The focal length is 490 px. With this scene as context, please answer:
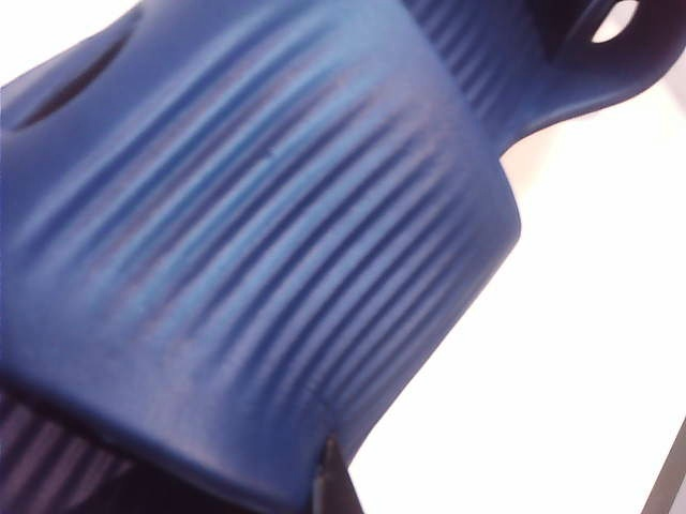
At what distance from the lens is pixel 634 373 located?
0.949ft

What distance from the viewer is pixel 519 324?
0.247m

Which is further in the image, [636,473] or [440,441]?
[636,473]

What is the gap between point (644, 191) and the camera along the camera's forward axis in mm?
305

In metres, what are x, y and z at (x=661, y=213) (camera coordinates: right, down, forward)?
(0.198, -0.029, 0.312)

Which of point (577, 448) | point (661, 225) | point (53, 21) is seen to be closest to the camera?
point (53, 21)

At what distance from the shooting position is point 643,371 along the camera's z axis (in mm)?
294

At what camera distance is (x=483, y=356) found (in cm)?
23.5

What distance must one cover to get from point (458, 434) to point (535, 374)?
0.184 ft

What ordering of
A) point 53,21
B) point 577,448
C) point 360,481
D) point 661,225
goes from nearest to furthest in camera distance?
point 53,21 < point 360,481 < point 577,448 < point 661,225

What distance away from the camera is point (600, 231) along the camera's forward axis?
0.282 m

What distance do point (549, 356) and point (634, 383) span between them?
75 millimetres

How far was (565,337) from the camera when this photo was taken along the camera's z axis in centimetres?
26.3

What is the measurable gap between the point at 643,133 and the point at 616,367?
14.8 centimetres

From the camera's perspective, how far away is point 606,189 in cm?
28.6

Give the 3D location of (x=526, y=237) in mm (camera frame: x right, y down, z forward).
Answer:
(91, -11, 253)

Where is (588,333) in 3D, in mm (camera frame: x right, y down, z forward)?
(132, 42, 272)

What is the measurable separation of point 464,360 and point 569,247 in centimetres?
9.4

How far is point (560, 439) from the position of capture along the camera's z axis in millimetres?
257

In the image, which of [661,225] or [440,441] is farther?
[661,225]

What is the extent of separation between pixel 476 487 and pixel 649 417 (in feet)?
0.457

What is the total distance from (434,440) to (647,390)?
162mm

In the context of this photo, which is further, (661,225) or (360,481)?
(661,225)
